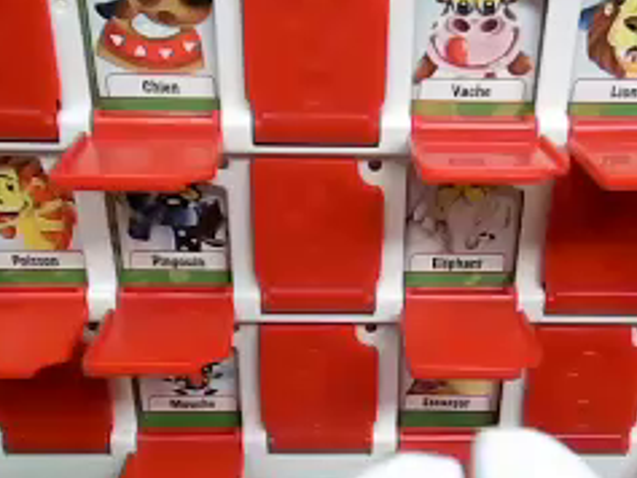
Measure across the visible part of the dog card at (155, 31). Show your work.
Actual span: about 2.5 cm
Endpoints: (87, 35), (213, 29)
Span in pixels = sqrt((213 - 87)^2 + (35 - 29)^2) = 126 px
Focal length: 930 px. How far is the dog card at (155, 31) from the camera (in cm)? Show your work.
Depth = focal length * actual span / span in pixels = 930 * 2.5 / 126 = 18.5 cm
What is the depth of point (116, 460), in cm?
23.0
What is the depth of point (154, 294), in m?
0.209
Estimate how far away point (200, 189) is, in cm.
20.1
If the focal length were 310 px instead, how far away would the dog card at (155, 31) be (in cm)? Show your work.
Depth = focal length * actual span / span in pixels = 310 * 2.5 / 126 = 6.2 cm
